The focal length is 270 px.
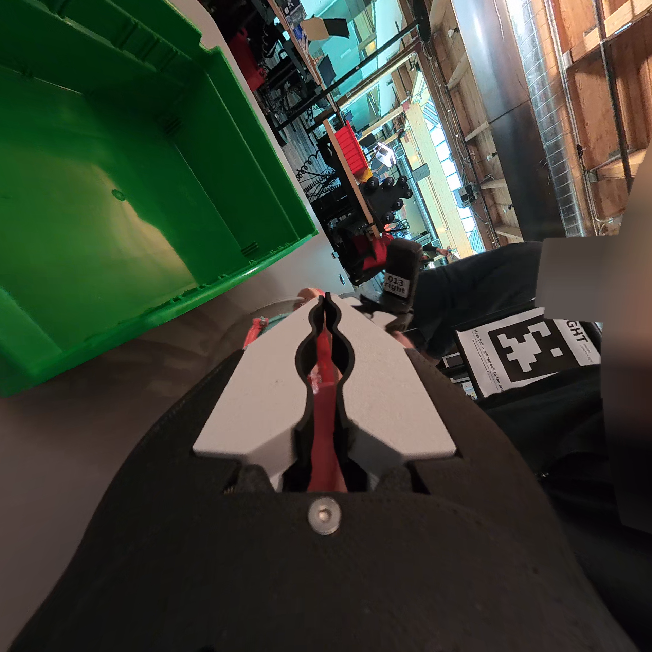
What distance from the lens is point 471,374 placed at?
77.1 centimetres

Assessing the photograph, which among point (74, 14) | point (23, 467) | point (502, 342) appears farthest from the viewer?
point (502, 342)

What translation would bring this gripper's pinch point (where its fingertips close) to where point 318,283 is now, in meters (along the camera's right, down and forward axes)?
(-0.016, -0.075, 0.432)

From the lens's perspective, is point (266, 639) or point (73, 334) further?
point (73, 334)

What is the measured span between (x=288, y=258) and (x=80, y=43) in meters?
0.32

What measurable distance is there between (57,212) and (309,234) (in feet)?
0.68

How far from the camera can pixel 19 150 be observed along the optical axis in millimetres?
175

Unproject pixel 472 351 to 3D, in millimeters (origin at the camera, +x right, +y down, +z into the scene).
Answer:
(424, 73, 791)

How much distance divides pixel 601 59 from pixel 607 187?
1292mm

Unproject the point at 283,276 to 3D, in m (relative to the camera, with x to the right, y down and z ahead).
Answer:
(-0.070, -0.081, 0.448)

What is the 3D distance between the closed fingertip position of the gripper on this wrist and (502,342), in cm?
78.3

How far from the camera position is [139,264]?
0.22 m

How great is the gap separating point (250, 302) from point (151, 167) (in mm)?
166

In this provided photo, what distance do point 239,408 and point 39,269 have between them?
0.18 m

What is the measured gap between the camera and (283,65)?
3353mm

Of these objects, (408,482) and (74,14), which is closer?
(408,482)

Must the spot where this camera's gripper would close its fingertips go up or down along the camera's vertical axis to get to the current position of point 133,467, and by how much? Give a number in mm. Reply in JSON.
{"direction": "down", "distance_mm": 47}

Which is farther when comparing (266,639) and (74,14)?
(74,14)

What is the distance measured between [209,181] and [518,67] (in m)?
4.67

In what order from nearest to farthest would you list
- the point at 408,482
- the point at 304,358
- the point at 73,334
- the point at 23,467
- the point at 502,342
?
the point at 408,482
the point at 304,358
the point at 23,467
the point at 73,334
the point at 502,342

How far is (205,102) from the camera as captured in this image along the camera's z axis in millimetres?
301

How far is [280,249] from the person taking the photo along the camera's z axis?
0.28 m

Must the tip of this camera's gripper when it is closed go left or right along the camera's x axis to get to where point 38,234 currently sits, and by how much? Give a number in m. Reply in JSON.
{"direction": "left", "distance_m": 0.176}

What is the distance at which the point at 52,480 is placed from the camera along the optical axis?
13.4 cm

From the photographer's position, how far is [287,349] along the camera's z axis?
0.314 feet

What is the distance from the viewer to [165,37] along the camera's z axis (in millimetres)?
236

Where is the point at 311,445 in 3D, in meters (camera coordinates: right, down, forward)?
(-0.004, 0.036, 0.081)
